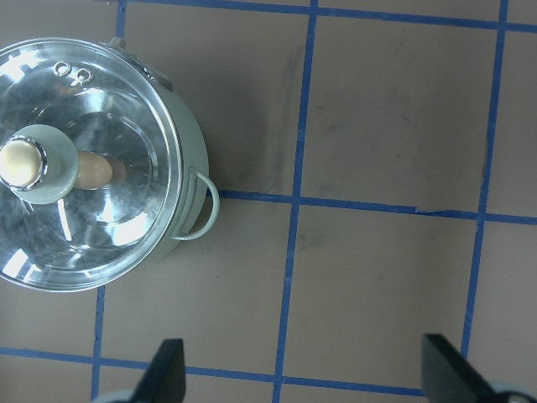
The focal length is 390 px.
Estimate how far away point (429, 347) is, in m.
0.14
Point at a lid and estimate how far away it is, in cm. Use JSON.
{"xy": [90, 154], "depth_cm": 42.2}
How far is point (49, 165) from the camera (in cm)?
31.6
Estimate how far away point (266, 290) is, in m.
0.50
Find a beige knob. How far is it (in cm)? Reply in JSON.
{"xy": [21, 164], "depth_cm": 30.4}
